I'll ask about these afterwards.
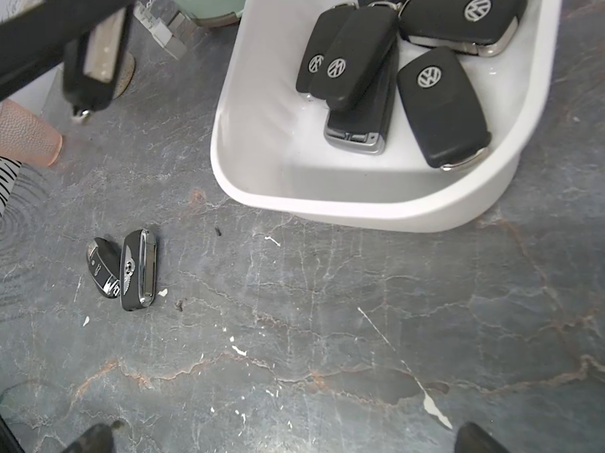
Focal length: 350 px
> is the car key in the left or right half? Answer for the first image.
Right
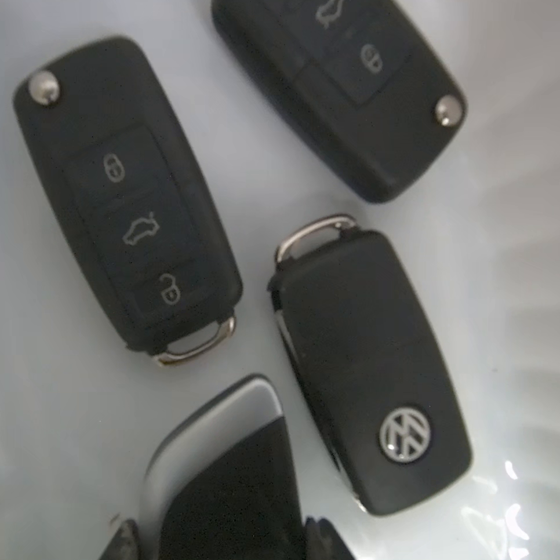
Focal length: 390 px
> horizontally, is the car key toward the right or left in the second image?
Left
